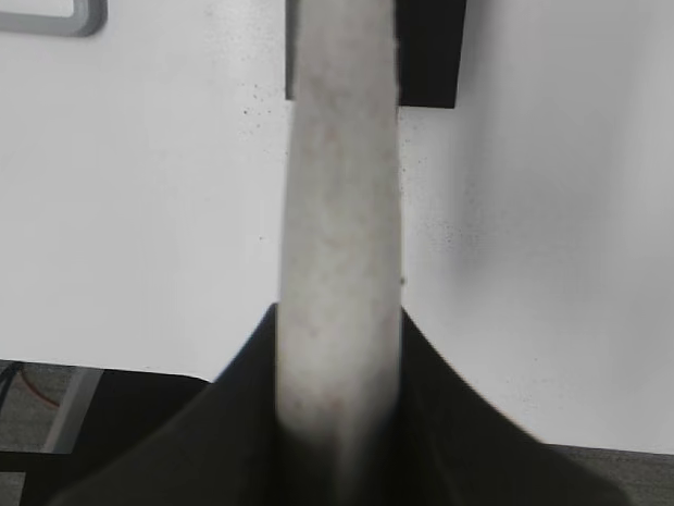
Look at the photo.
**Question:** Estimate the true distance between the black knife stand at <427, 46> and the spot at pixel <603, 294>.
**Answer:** approx. 154 millimeters

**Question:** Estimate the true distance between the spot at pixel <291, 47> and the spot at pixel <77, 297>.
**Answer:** approx. 183 millimeters

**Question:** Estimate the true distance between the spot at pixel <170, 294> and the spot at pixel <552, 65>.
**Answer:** approx. 224 millimeters

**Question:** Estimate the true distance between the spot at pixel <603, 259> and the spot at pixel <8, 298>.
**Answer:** approx. 322 millimeters

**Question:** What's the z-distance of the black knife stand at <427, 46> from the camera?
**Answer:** approx. 233 millimeters

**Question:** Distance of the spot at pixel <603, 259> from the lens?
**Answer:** approx. 268 millimeters

